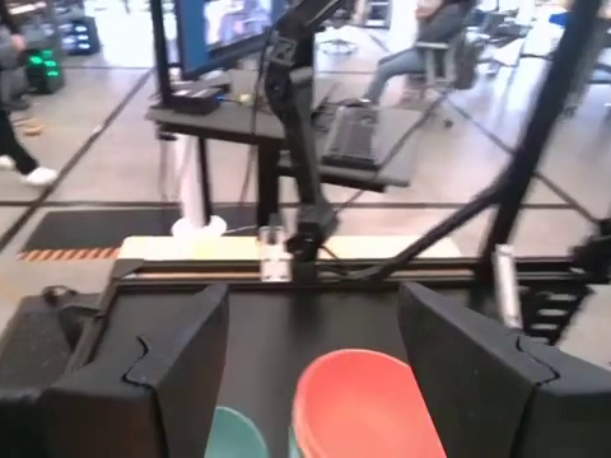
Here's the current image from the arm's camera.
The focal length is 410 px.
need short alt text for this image Wrist-camera view of two dark gripper fingers over a black surface with red-pink and teal round items, and a computer desk behind.
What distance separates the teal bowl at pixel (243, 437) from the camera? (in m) 0.50m or so.
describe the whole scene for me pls Two dark gripper fingers reach in from the bottom corners over a black work surface, with a red-pink round object and a teal one partly in view between them. Behind the surface there's a dark frame and a desk with a monitor and keyboard. Further back is a bright, blurry workspace with a concrete-looking floor, a seated person and part of someone else at the left edge.
